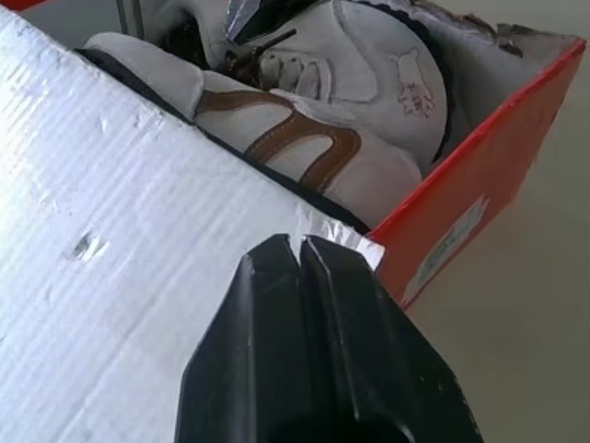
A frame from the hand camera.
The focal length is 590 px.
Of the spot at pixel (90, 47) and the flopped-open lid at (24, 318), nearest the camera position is the flopped-open lid at (24, 318).
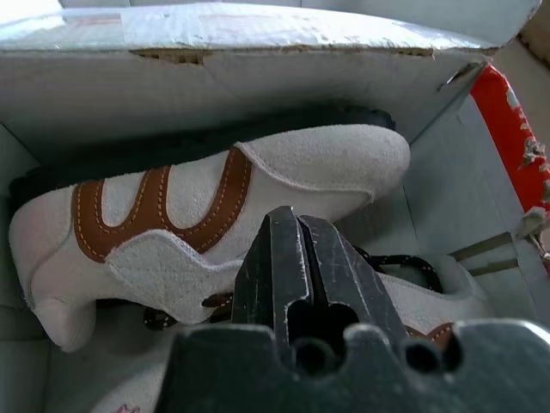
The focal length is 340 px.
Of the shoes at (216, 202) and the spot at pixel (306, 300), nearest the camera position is the spot at pixel (306, 300).
